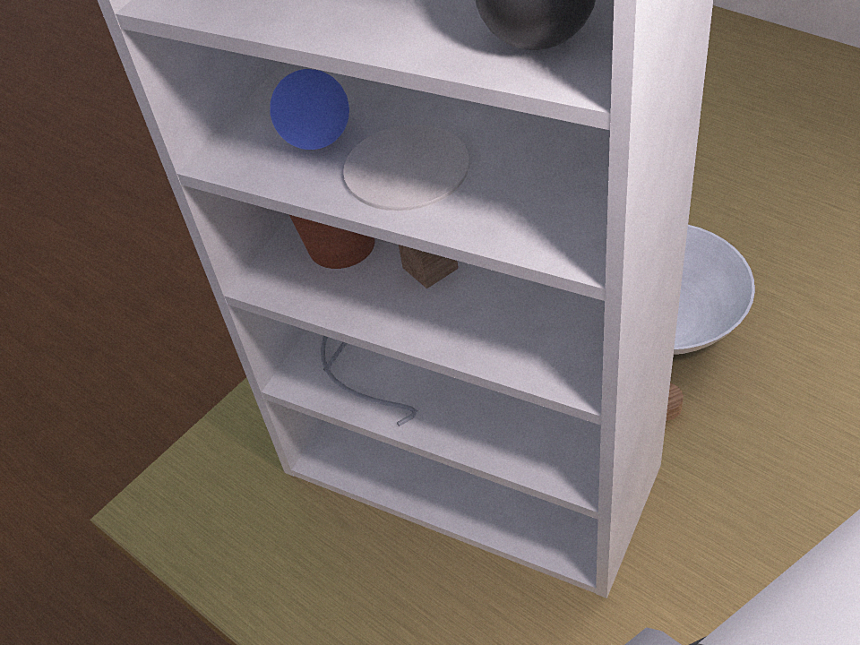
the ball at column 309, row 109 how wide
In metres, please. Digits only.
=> 0.055
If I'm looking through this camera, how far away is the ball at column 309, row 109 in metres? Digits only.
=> 0.691
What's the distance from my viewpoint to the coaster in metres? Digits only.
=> 0.702
